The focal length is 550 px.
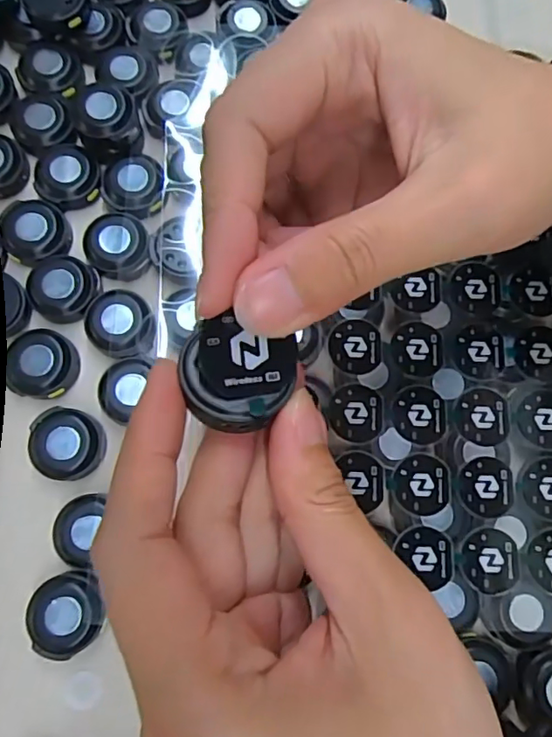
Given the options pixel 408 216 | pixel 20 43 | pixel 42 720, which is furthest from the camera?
pixel 20 43

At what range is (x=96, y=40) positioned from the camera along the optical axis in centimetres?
26.9

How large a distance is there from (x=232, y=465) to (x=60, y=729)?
0.510ft

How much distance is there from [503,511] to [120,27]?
289 millimetres

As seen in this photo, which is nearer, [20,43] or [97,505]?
[97,505]

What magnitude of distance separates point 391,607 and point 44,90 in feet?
0.892

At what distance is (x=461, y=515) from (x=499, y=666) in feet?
0.192

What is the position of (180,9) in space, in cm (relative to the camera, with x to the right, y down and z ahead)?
(-4.9, -18.3, 27.6)

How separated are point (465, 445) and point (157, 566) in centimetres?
15.9

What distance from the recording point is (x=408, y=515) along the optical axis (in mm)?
224

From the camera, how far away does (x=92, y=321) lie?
238 millimetres

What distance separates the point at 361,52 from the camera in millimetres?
127

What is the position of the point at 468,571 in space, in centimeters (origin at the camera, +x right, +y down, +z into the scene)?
(7.8, 8.2, 22.0)

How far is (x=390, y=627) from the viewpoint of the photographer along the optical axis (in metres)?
0.118

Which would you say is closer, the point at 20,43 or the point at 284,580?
the point at 284,580

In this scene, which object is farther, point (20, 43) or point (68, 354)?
point (20, 43)

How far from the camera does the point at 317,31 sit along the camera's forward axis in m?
0.126

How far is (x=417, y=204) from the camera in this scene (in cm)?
12.3

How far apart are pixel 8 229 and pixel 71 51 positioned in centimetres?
10.0

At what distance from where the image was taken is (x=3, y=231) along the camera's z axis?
248 mm

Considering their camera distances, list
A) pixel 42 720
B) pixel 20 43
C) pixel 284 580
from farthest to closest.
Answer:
pixel 20 43
pixel 42 720
pixel 284 580

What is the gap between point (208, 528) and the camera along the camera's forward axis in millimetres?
131

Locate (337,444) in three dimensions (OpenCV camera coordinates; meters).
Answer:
(0.026, 0.032, 0.229)
